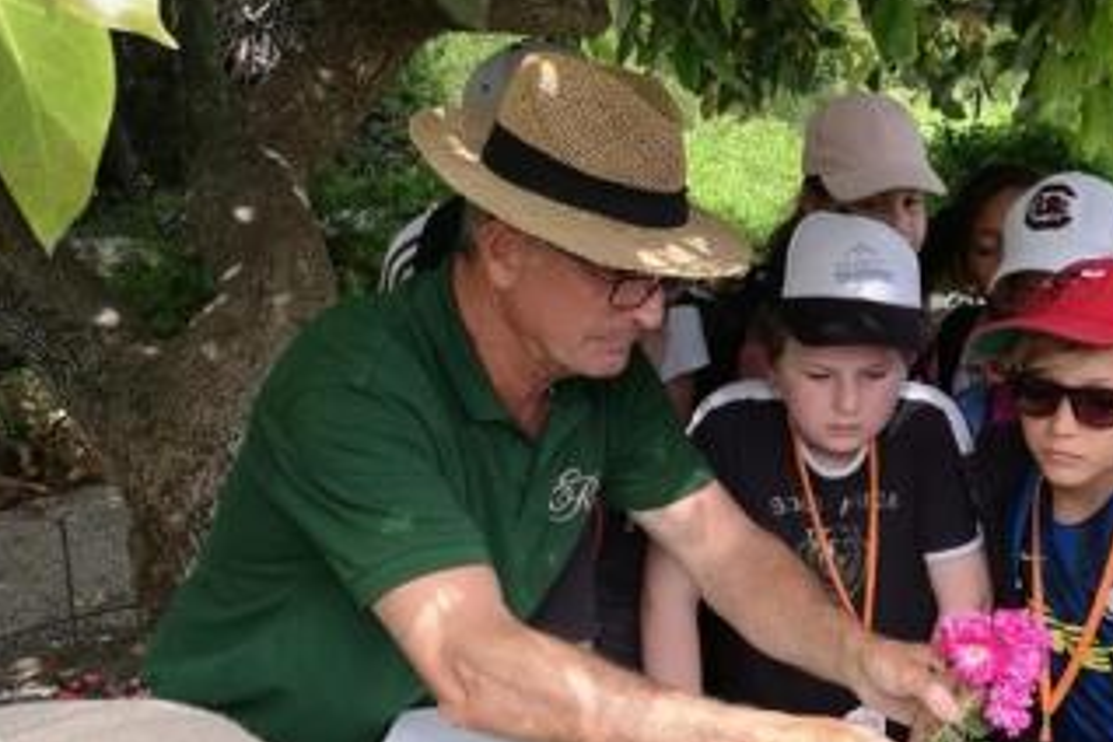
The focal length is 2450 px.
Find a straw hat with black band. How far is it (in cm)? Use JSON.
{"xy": [582, 169], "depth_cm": 220.4}
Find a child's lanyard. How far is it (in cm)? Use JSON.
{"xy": [1097, 596], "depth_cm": 245.2}
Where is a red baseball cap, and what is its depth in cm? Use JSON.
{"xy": [1097, 313], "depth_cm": 247.4}
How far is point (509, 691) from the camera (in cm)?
200.2
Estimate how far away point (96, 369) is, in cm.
376.2
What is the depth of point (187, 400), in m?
3.743
